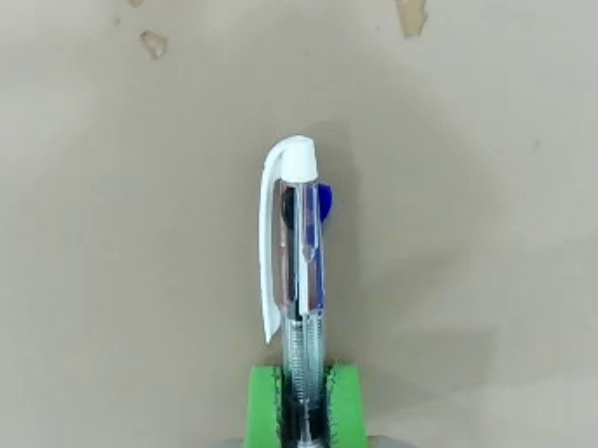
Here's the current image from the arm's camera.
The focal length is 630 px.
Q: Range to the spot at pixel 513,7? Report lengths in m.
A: 0.125 m
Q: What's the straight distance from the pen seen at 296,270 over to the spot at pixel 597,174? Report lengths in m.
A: 0.075 m
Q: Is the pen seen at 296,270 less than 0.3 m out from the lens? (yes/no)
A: Yes
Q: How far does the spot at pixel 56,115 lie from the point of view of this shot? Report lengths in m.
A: 0.131 m
